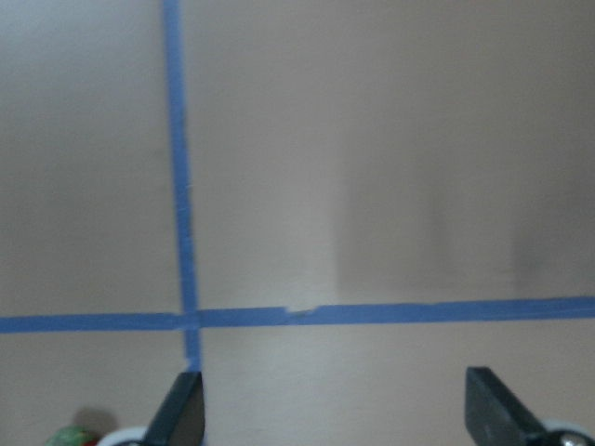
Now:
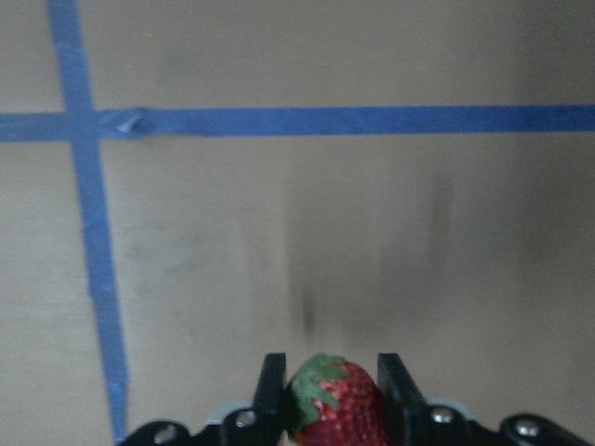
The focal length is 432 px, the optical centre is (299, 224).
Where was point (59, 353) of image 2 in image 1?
out of view
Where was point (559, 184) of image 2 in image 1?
out of view
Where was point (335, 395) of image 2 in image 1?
out of view
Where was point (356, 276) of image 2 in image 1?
out of view
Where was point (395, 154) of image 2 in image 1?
out of view
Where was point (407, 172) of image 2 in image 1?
out of view
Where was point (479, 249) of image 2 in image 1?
out of view
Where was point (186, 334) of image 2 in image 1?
out of view
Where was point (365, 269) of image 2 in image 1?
out of view
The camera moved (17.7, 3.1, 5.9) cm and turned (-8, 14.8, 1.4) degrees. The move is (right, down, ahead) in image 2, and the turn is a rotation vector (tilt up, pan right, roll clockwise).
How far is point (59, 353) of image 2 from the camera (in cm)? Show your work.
In image 1: out of view, so can't triangulate
Depth by eye ~ 18.2 cm
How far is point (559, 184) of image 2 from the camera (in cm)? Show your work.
In image 1: out of view, so can't triangulate
Depth by eye ~ 17.8 cm
